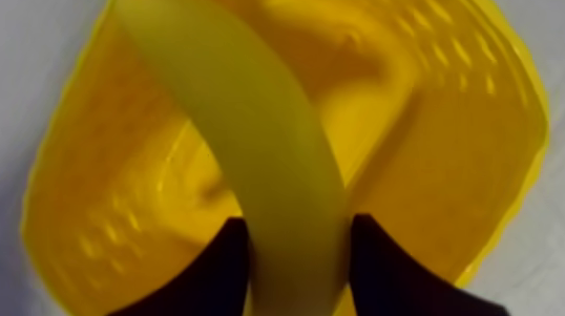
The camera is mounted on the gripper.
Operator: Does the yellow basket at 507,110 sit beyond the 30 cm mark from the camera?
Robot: no
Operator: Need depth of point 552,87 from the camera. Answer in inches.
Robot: about 9.5 in
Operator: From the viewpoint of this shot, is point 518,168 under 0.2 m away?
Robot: yes
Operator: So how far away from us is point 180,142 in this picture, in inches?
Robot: about 10.0 in
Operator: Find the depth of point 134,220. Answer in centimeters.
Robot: about 24.3 cm
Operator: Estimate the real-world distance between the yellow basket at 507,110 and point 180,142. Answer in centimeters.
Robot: about 19.1 cm
